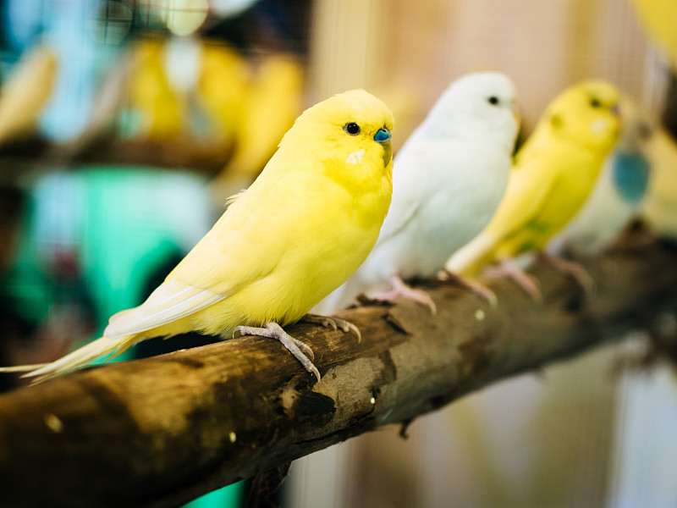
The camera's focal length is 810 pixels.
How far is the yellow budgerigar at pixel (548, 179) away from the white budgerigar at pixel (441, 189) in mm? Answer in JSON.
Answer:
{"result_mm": 80}
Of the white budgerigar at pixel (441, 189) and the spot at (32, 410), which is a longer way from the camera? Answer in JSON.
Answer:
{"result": "white budgerigar at pixel (441, 189)"}
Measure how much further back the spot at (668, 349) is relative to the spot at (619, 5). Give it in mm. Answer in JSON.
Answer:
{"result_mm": 74}
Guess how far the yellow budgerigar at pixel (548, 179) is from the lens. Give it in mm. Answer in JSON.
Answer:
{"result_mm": 363}
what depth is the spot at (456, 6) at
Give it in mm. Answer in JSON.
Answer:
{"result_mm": 404}
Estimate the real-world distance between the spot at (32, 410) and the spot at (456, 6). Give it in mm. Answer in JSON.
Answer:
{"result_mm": 298}
